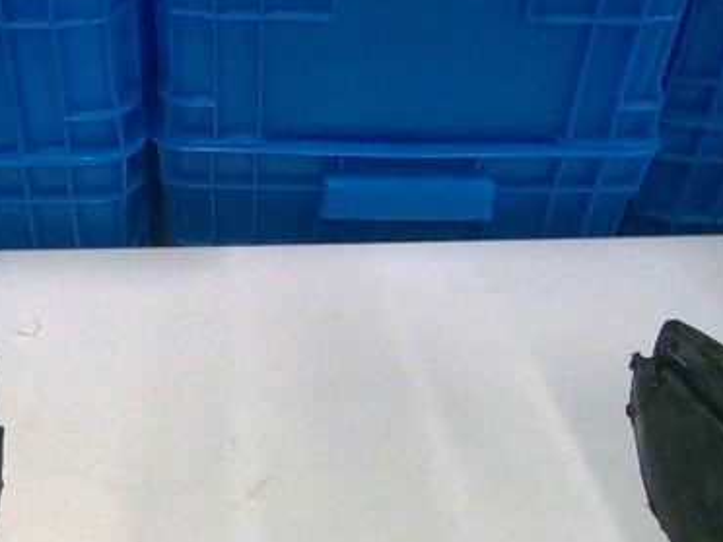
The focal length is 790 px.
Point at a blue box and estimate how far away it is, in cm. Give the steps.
Location: (228, 193)
Endpoints: (163, 191), (632, 195)
Span in the image = √((632 - 163)² + (195 - 191)²) = 469 px
True span ≈ 30.1 cm
Depth = focal length · true span / span in the image = 790 · 30.1 / 469 = 50.7 cm
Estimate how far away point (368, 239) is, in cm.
50.7
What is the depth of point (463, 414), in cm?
36.4
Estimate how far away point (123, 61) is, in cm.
44.6
